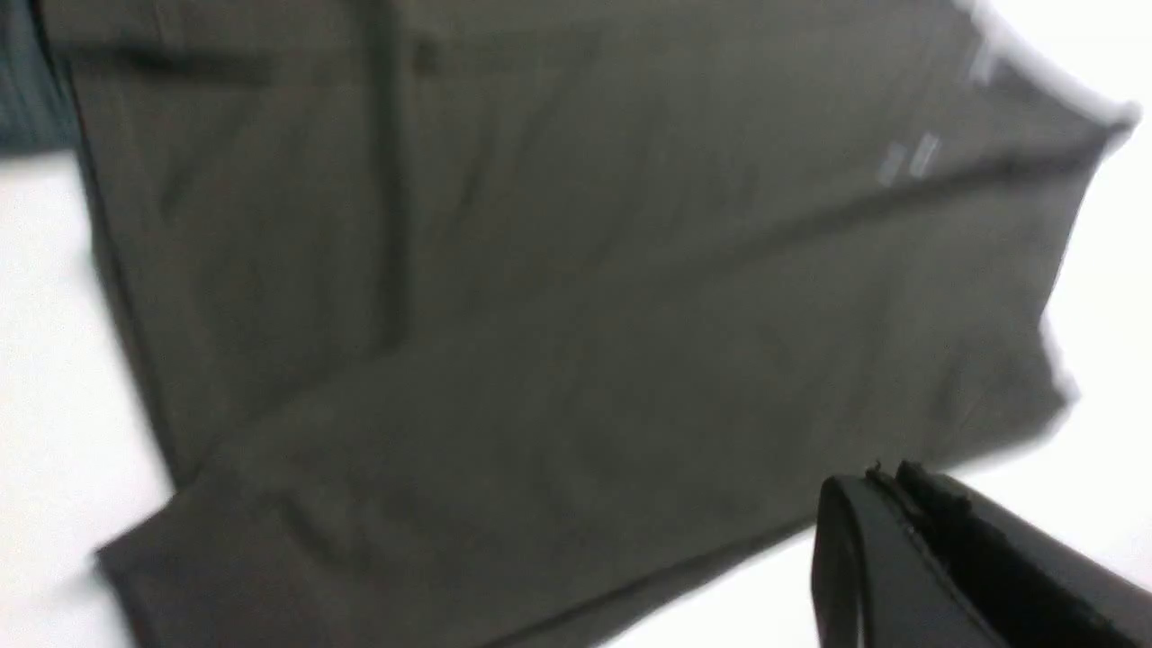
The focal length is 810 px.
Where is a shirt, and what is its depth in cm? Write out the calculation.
Location: (540, 314)
Edges: (118, 324), (1043, 324)
Span in the image = 1043 - 118 = 925 px
Actual span ≈ 46.6 cm
Depth = focal length · actual span / span in the image = 810 · 46.6 / 925 = 40.8 cm
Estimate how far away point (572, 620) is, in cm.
31.7
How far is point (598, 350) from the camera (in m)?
0.383
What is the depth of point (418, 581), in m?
0.310
